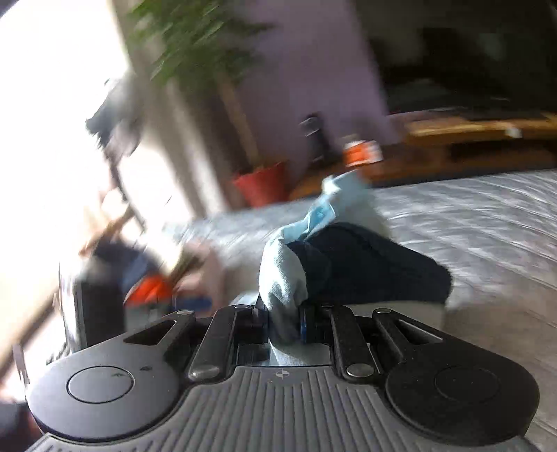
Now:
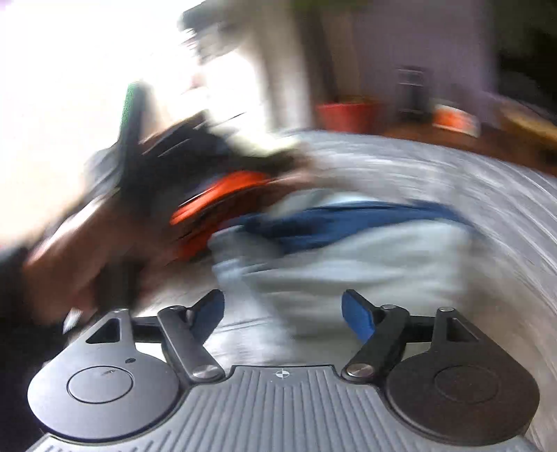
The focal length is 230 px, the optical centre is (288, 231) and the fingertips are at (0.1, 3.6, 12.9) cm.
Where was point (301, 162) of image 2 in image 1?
[204, 258]
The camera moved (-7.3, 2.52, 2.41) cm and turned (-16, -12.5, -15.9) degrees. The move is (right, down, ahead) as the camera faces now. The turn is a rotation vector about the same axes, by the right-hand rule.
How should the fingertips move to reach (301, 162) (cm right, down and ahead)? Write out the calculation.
Same point in image 1: (204, 258)
Lens distortion: too large to triangulate
Depth ≈ 31.6 cm
Right of the camera ≈ 1.8 cm
Down from the camera ≈ -9.8 cm
Offset = (right, down, depth) − fingertips = (1.8, -9.8, 31.6) − (0.1, 3.6, 12.9) = (1.7, -13.4, 18.7) cm
Between the fingers? no
